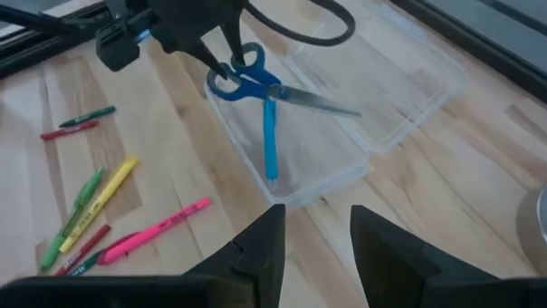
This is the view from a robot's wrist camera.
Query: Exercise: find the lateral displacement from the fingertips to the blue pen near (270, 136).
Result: The sideways correction needed to align the end effector with the blue pen near (270, 136) is 0.038m to the left.
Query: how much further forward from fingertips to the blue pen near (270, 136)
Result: The remaining forward travel before the fingers are even with the blue pen near (270, 136) is 0.269m.
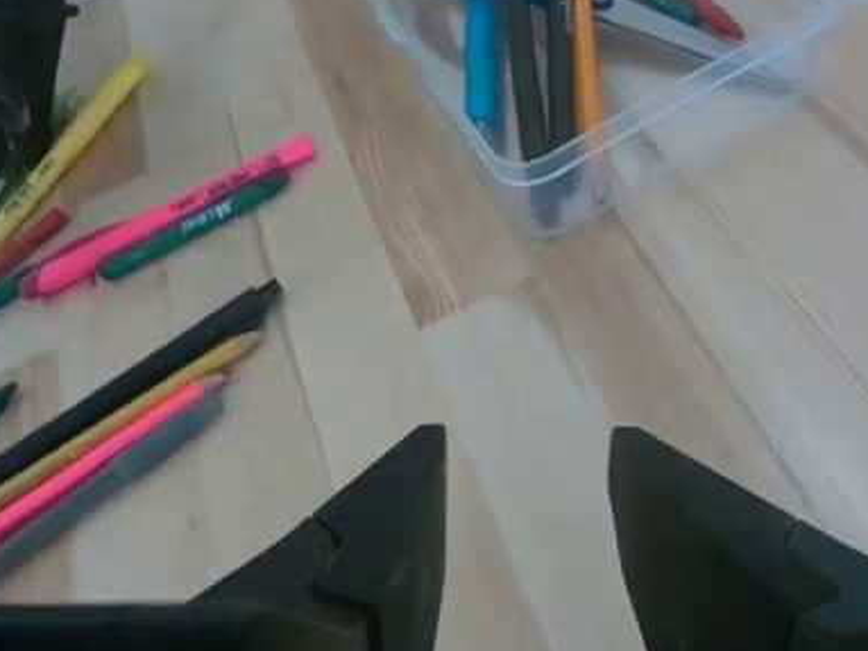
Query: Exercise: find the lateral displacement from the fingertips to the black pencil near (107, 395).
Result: The sideways correction needed to align the end effector with the black pencil near (107, 395) is 0.141m to the left.
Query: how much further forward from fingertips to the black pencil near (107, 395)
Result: The remaining forward travel before the fingers are even with the black pencil near (107, 395) is 0.148m.
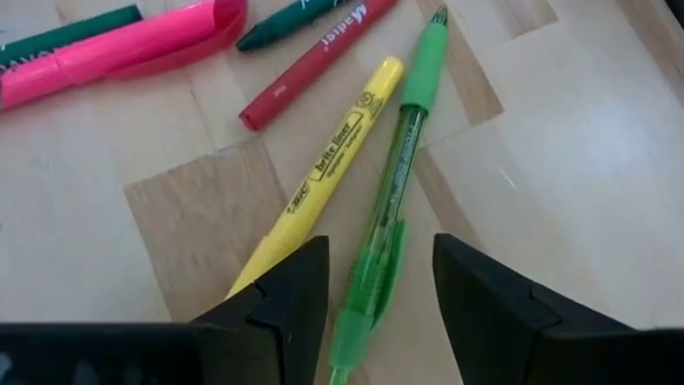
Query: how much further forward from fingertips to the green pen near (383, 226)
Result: The remaining forward travel before the fingers are even with the green pen near (383, 226) is 0.014m.
